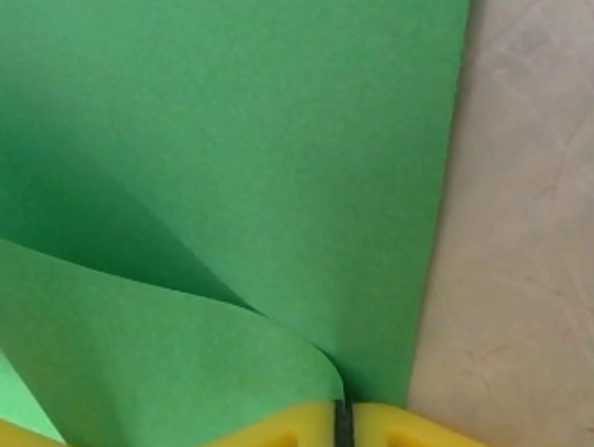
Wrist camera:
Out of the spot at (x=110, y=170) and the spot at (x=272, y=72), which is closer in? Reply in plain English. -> For the spot at (x=110, y=170) versus the spot at (x=272, y=72), closer to the camera is the spot at (x=272, y=72).
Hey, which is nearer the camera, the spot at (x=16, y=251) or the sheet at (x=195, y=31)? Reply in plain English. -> Of the sheet at (x=195, y=31) and the spot at (x=16, y=251), the one nearer the lens is the sheet at (x=195, y=31).
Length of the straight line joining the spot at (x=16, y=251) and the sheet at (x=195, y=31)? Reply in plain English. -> The distance from the spot at (x=16, y=251) to the sheet at (x=195, y=31) is 0.049 m.
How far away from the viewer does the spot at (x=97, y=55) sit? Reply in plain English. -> The distance between the lens and the spot at (x=97, y=55) is 0.095 m.
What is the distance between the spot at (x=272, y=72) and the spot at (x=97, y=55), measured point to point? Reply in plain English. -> The distance separating the spot at (x=272, y=72) and the spot at (x=97, y=55) is roughly 0.029 m.
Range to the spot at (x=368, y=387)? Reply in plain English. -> Seen from the camera, the spot at (x=368, y=387) lies at a depth of 0.091 m.
